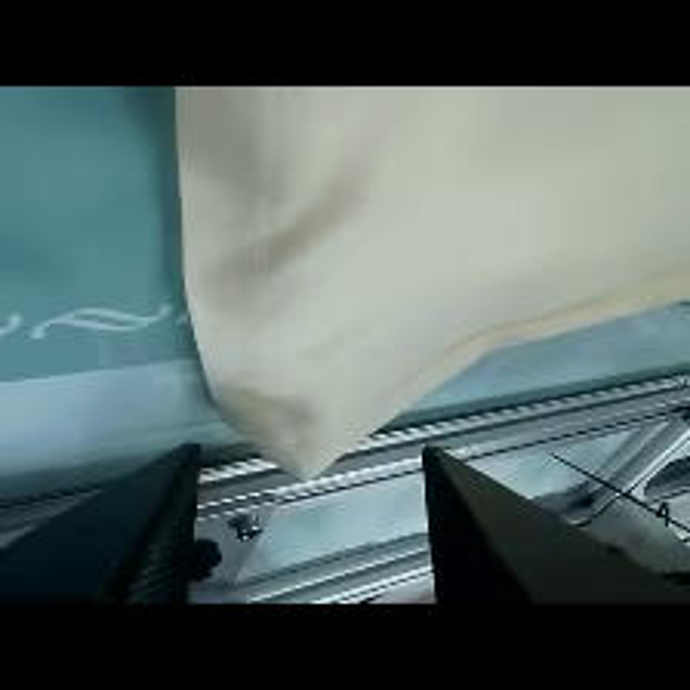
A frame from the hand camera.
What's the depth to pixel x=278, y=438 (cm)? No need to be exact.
Depth: 28 centimetres.
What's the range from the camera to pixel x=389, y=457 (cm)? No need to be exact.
It's about 33 centimetres away.
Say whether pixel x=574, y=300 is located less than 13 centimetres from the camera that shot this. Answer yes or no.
no
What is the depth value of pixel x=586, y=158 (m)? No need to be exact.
It's roughly 0.22 metres from the lens.
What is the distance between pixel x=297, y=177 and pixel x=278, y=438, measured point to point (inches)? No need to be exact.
I get 5 inches.
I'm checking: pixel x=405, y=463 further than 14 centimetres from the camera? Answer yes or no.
yes
